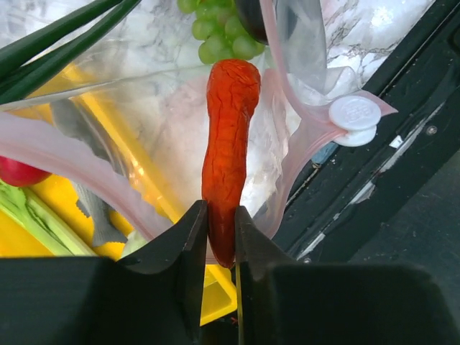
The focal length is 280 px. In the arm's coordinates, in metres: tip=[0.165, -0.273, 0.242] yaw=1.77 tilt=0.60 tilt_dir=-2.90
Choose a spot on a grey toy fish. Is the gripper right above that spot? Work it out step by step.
Grey toy fish: at (106, 233)
Spot straight below the gripper: (219, 211)
Error right in the picture ≈ -0.177 m
Error up in the picture ≈ -0.123 m
Picture right, in the arm's axes = (cos(yaw), sin(yaw)) = (cos(1.77), sin(1.77)) = (-0.198, 0.980)
Picture up, in the arm's axes = (-sin(yaw), cos(yaw)) = (-0.980, -0.198)
Move = error right * picture right + error up * picture up = -0.177 * (-0.198, 0.980) + (-0.123) * (-0.980, -0.198) = (0.156, -0.149) m
Goal = tip + move = (0.165, -0.273) + (0.156, -0.149) = (0.321, -0.422) m
Distance to move = sqrt(0.156^2 + (-0.149)^2) = 0.216 m
Lined up (within 0.02 m)? 0.216 >= 0.02, so no
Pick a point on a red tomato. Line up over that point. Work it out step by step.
Red tomato: at (16, 174)
Spot straight below the gripper: (219, 211)
Error right in the picture ≈ -0.245 m
Error up in the picture ≈ -0.024 m (as if seen from straight overhead; perspective puts the point's pixel above the landing spot)
Picture right, in the arm's axes = (cos(yaw), sin(yaw)) = (cos(1.77), sin(1.77)) = (-0.198, 0.980)
Picture up, in the arm's axes = (-sin(yaw), cos(yaw)) = (-0.980, -0.198)
Move = error right * picture right + error up * picture up = -0.245 * (-0.198, 0.980) + (-0.024) * (-0.980, -0.198) = (0.072, -0.235) m
Goal = tip + move = (0.165, -0.273) + (0.072, -0.235) = (0.237, -0.508) m
Distance to move = sqrt(0.072^2 + (-0.235)^2) = 0.246 m
Lined up already (within 0.02 m)? 0.246 >= 0.02, so no
